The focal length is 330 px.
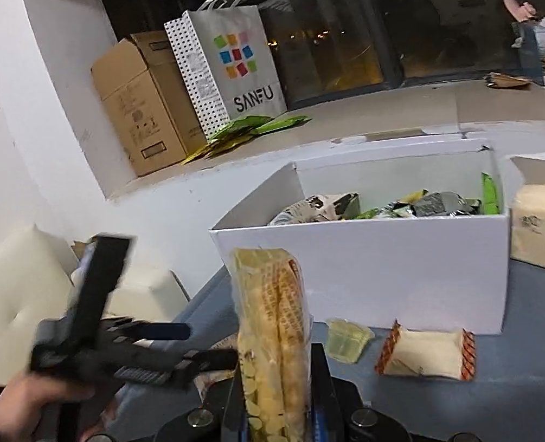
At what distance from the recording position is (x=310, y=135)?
0.585 meters

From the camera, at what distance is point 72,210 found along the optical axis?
107.7cm

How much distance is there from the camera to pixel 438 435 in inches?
7.12

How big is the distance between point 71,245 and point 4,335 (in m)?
0.503

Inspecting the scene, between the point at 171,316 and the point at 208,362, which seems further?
the point at 171,316

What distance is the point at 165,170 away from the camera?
880 millimetres

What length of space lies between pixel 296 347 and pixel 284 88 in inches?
44.51

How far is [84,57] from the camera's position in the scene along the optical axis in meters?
0.836

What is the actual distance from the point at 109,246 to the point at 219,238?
14.8 centimetres

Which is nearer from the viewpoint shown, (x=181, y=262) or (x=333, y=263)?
(x=333, y=263)

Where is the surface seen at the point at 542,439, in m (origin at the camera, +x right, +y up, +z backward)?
(0.190, -0.143, -0.135)

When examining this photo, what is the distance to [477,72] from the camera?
0.747 metres

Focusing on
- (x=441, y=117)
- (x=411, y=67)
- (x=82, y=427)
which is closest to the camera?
(x=82, y=427)

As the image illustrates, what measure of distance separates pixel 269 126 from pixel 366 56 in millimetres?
442

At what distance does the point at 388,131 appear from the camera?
17.95 inches

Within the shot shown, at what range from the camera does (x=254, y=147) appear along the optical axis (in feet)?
2.182

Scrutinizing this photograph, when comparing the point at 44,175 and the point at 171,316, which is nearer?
the point at 171,316

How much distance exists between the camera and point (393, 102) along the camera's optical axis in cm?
66.9

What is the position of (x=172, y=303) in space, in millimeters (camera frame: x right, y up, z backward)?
(-289, -231, -911)

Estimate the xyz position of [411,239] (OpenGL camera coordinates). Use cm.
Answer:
(10.5, -1.2, -23.7)

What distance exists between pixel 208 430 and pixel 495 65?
3.398ft

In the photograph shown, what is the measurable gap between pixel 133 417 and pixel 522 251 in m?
0.466

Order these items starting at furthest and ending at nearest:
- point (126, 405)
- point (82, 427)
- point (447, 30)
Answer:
point (447, 30), point (126, 405), point (82, 427)
